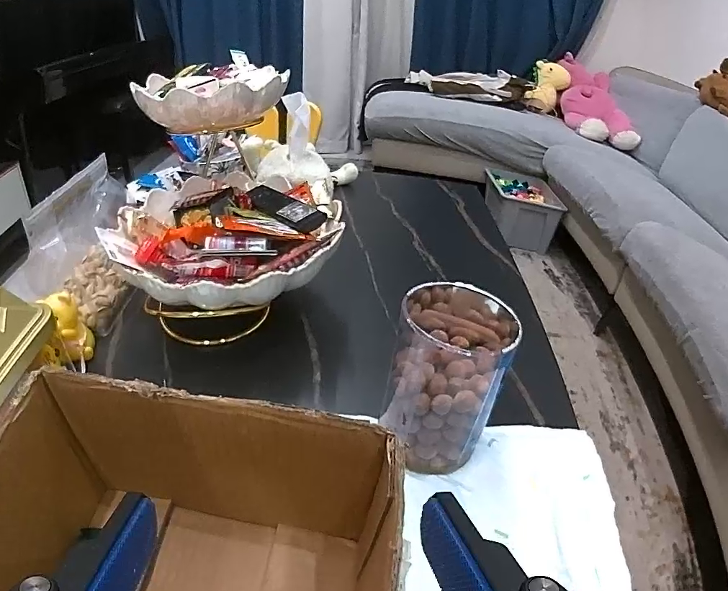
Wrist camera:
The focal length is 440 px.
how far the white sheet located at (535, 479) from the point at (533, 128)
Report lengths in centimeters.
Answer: ~172.6 cm
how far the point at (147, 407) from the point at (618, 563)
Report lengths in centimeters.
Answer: ~41.6 cm
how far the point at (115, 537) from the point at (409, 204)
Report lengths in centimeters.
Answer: ~83.9 cm
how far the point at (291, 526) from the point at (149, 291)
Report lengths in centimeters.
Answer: ~27.0 cm
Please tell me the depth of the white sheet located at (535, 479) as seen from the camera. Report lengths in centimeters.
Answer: ~37.5 cm
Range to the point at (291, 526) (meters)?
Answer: ~0.302 m
